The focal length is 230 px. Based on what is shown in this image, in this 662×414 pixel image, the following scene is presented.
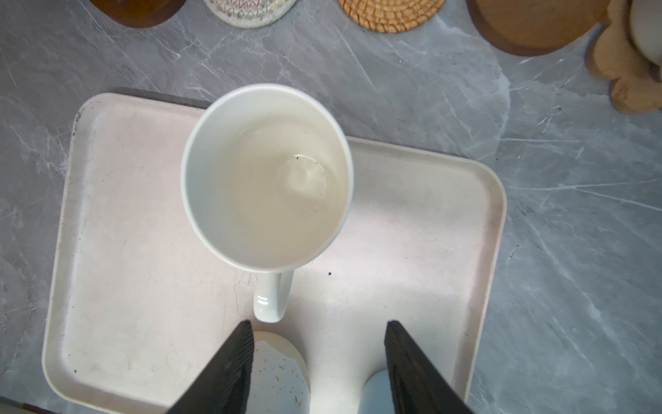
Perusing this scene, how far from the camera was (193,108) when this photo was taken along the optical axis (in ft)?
0.671

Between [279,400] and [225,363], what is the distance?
0.104 metres

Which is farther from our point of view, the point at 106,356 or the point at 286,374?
the point at 106,356

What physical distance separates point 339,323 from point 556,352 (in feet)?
0.619

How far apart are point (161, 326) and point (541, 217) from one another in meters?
0.355

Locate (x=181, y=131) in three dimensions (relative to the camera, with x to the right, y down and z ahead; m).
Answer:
(-0.130, -0.060, 0.214)

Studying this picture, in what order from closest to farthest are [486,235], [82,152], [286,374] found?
[286,374] < [486,235] < [82,152]

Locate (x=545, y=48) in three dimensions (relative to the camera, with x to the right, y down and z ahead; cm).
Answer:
(18.0, -11.5, 18.7)

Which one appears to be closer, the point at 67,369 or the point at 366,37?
the point at 366,37

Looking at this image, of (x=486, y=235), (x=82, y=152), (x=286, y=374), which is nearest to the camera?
(x=286, y=374)

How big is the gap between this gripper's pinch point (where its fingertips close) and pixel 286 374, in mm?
102

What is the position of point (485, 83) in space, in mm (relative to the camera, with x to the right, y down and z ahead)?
(140, -94, 200)

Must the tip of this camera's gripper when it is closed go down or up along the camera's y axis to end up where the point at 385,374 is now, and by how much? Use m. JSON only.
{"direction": "down", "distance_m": 0.089}

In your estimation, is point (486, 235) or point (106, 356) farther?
point (106, 356)

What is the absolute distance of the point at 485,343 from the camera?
20.4cm

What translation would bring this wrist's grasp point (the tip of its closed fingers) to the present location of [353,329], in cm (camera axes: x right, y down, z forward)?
(2.8, 5.8, 11.4)

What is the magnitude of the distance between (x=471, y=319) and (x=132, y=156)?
0.334m

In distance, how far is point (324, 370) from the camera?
0.693 ft

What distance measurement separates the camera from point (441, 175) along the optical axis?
200 millimetres

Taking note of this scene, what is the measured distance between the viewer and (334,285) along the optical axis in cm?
20.9

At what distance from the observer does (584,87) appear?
19.5 centimetres

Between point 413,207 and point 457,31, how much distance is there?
0.481 ft

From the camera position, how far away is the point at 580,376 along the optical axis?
200 millimetres

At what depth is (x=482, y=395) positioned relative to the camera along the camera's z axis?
0.674 ft

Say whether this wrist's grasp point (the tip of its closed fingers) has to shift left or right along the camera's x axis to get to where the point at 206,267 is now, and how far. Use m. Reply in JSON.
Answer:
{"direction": "left", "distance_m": 0.108}

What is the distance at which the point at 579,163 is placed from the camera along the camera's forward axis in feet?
0.644

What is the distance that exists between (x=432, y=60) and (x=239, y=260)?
0.708 ft
